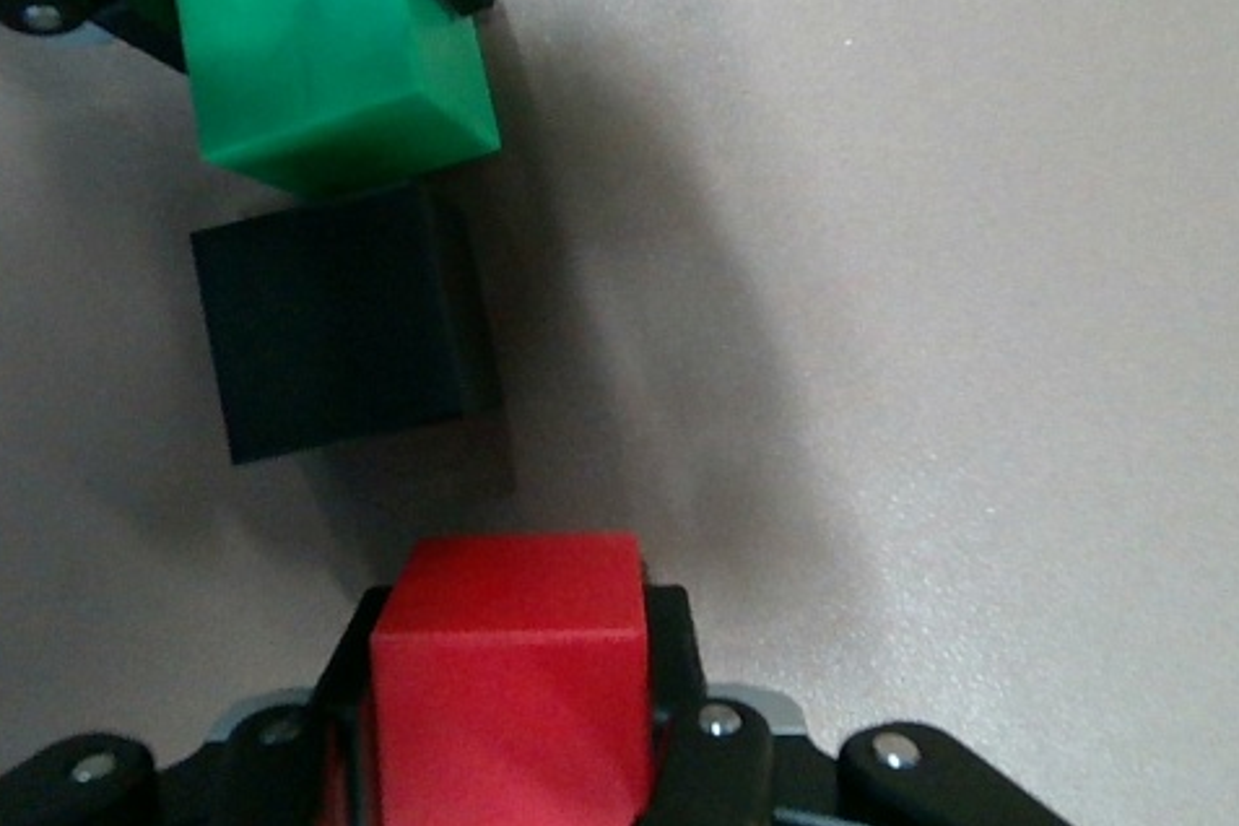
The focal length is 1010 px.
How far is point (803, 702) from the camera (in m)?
0.17
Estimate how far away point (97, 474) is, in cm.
17.9
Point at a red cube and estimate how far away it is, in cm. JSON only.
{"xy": [513, 640], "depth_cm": 12.6}
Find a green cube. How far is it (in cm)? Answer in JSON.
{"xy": [338, 81], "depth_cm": 14.0}
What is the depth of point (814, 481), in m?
0.17
